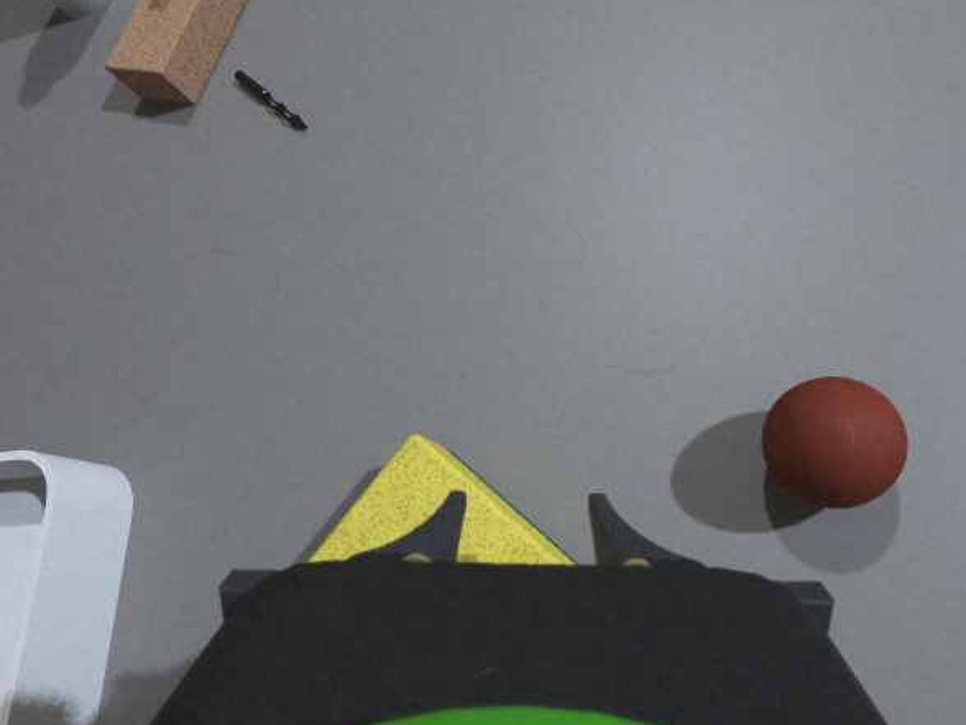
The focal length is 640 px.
Input: What left-right shift would put the TCP in line with the ball? No need to be exact.
Output: right by 8 centimetres
Input: the move, not forward, that aims the claw at the box at pixel (x=173, y=45)? No need to be exact.
Output: left by 19 centimetres, then up by 15 centimetres
Input: How far forward is the drill bit, measured from the fingertips along where the gripper points? No need to be exact.
Output: roughly 23 centimetres
Input: Is the drill bit leftward or rightward of the gripper?
Output: left
Input: how far should the hand go to the side and up or down to be in front of the surface at (x=10, y=291)
No need to be exact.
Output: left by 30 centimetres, then up by 2 centimetres
